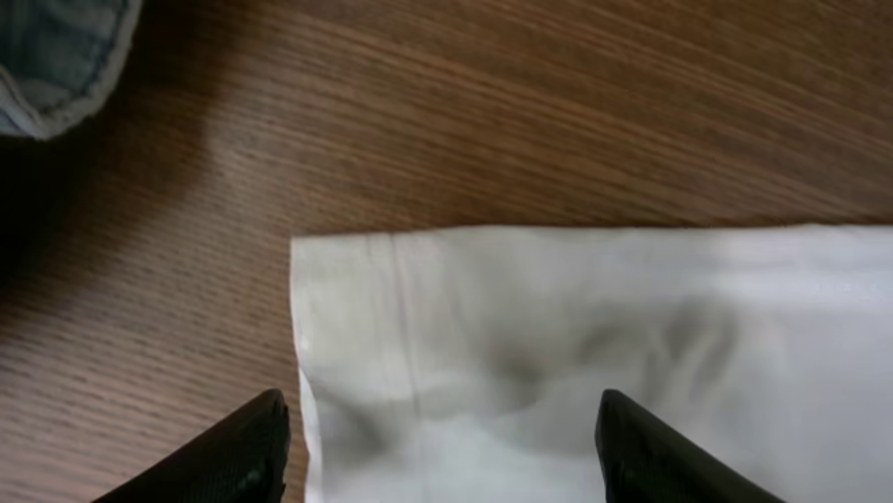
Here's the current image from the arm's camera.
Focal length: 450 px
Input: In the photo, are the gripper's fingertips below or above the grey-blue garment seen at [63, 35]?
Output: below
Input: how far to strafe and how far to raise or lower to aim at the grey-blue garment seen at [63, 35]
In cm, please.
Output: left: 7.4 / up: 7.2
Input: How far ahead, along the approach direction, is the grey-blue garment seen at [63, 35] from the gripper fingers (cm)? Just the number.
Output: 2.6
